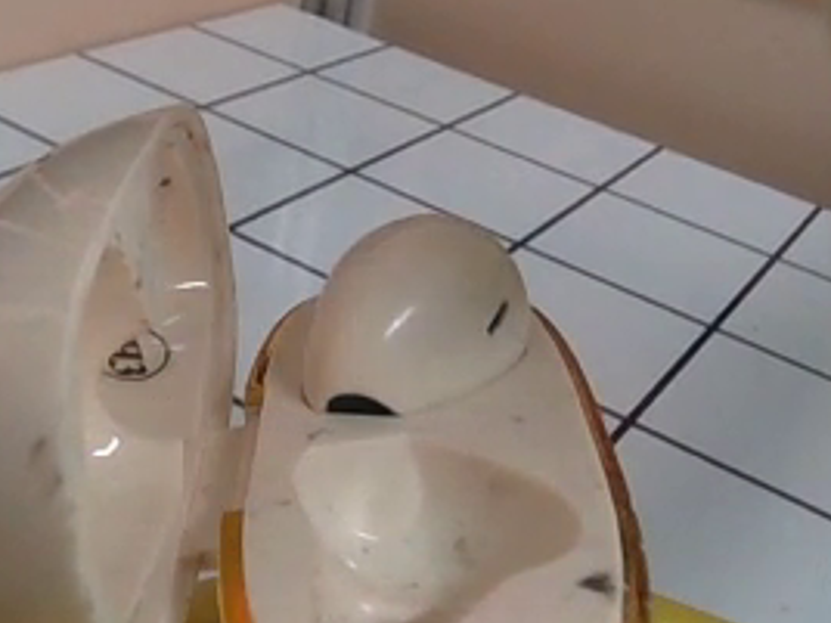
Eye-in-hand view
A grasp on the seated earbud at pixel [423, 314] requires a jaw opening of about 1.5 centimeters.
Relative to the camera, the lid at pixel [44, 410] sits at a depth of 5.6 centimeters.
The seated earbud at pixel [423, 314] appears at a camera distance of 8.2 centimeters.
The z-distance from the camera to the little cream open-lid charging case at pixel [410, 525] is 7.1 centimeters.
